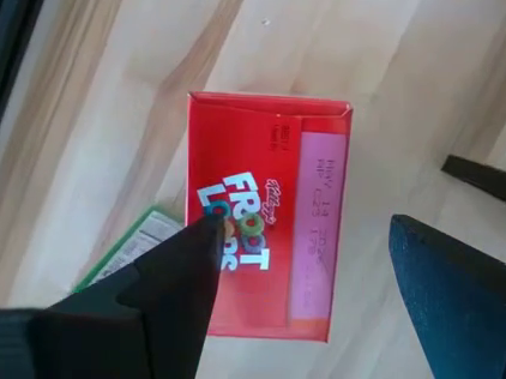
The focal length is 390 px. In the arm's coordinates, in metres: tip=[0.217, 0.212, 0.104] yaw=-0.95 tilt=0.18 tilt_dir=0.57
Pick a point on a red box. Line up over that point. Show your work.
Red box: at (266, 139)
Going straight down, the gripper lands at: (311, 233)
Error right in the picture ≈ -0.012 m
Error up in the picture ≈ 0.027 m
Picture right, in the arm's axes = (cos(yaw), sin(yaw)) = (cos(-0.95), sin(-0.95)) = (0.582, -0.813)
Picture up, in the arm's axes = (-sin(yaw), cos(yaw)) = (0.813, 0.582)
Move = error right × picture right + error up × picture up = -0.012 × (0.582, -0.813) + 0.027 × (0.813, 0.582) = (0.015, 0.025) m
Goal = tip + move = (0.217, 0.212) + (0.015, 0.025) = (0.232, 0.237) m
Length of the move = √(0.015² + 0.025²) = 0.029 m
Lined up before the move (within 0.02 m)? 0.029 ≥ 0.02, so no
